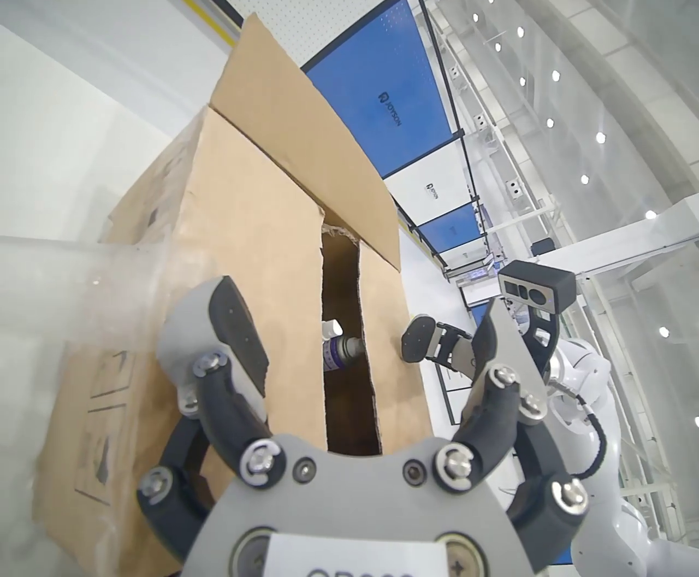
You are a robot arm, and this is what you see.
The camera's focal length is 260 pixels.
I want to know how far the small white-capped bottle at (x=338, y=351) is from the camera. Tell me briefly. 0.31 metres or so.
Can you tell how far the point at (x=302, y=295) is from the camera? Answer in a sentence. The point at (x=302, y=295) sits about 0.18 metres away.
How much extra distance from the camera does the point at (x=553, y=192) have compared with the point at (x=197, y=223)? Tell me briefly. Roughly 6.40 metres farther from the camera.
